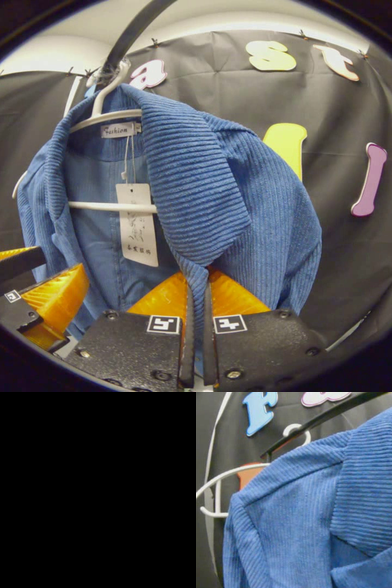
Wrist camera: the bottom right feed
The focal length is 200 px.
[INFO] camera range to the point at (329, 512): 0.153 m.
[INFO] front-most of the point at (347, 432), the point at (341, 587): The point at (341, 587).
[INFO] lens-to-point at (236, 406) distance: 0.899 m.
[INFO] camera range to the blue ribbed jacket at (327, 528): 0.152 m.
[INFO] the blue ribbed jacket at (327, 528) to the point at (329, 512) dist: 0.015 m.
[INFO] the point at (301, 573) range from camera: 0.149 m.
